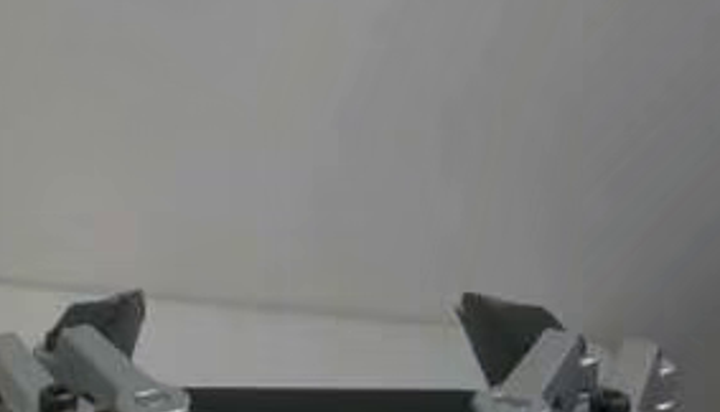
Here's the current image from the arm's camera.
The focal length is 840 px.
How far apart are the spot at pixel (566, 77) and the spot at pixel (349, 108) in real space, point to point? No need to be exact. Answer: 16 centimeters
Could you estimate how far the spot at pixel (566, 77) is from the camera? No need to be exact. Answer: 64 centimeters
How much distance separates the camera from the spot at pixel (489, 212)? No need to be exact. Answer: 67 centimeters
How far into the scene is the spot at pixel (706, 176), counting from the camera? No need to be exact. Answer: 67 centimeters
